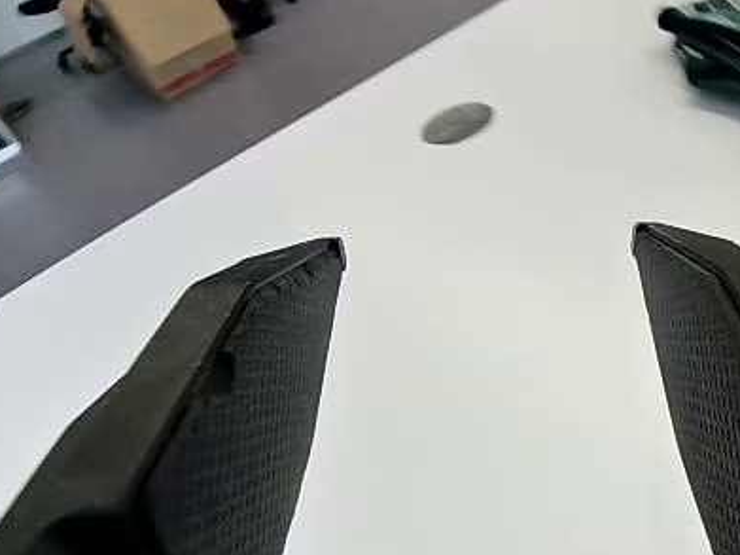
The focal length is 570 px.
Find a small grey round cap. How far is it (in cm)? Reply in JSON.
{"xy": [458, 124], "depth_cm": 42.4}
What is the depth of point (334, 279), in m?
0.100
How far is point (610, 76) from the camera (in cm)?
41.3
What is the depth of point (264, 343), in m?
0.072
